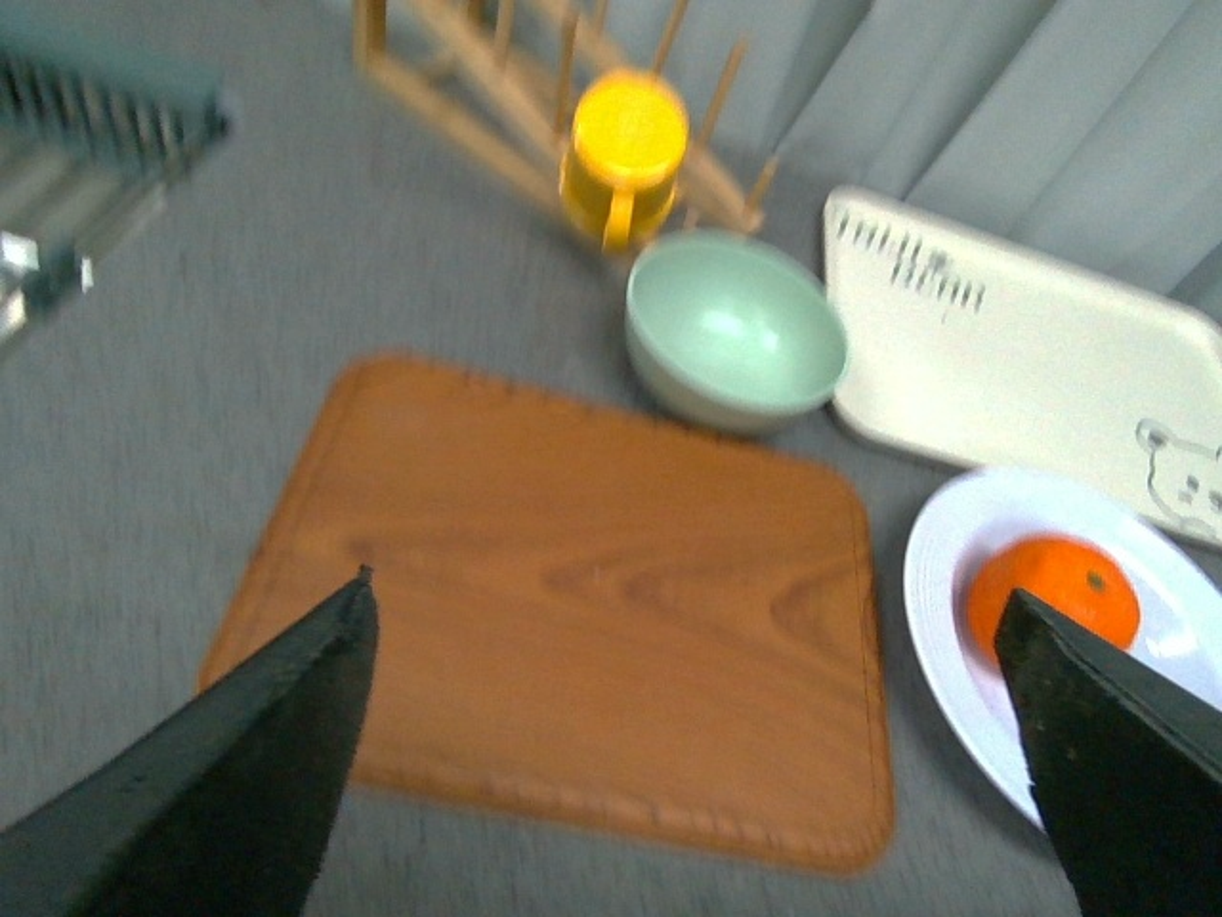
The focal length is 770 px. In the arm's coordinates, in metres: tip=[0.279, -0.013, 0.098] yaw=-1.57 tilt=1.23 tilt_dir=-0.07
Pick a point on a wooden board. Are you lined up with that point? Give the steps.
Wooden board: at (631, 644)
Going straight down, the gripper lands: below the picture
Gap right in the picture ≈ 0.052 m
Gap up in the picture ≈ 0.111 m
Picture right, in the arm's axes = (cos(yaw), sin(yaw)) = (cos(-1.57), sin(-1.57)) = (0.001, -1.000)
Picture up, in the arm's axes = (-sin(yaw), cos(yaw)) = (1.000, 0.001)
Move = gap right * picture right + gap up * picture up = 0.052 * (0.001, -1.000) + 0.111 * (1.000, 0.001) = (0.111, -0.052) m
Target = tip + move = (0.279, -0.013) + (0.111, -0.052) = (0.390, -0.065) m
Distance to move = sqrt(0.111^2 + (-0.052)^2) = 0.123 m
Lined up (within 0.02 m)? 0.123 >= 0.02, so no
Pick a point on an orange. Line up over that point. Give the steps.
Orange: at (1062, 572)
Going straight down, the gripper lands: below the picture
Gap right in the picture ≈ 0.260 m
Gap up in the picture ≈ 0.152 m
Picture right, in the arm's axes = (cos(yaw), sin(yaw)) = (cos(-1.57), sin(-1.57)) = (0.001, -1.000)
Picture up, in the arm's axes = (-sin(yaw), cos(yaw)) = (1.000, 0.001)
Move = gap right * picture right + gap up * picture up = 0.260 * (0.001, -1.000) + 0.152 * (1.000, 0.001) = (0.152, -0.260) m
Target = tip + move = (0.279, -0.013) + (0.152, -0.260) = (0.431, -0.273) m
Distance to move = sqrt(0.152^2 + (-0.260)^2) = 0.301 m
Already lined up (within 0.02 m)? 0.301 >= 0.02, so no
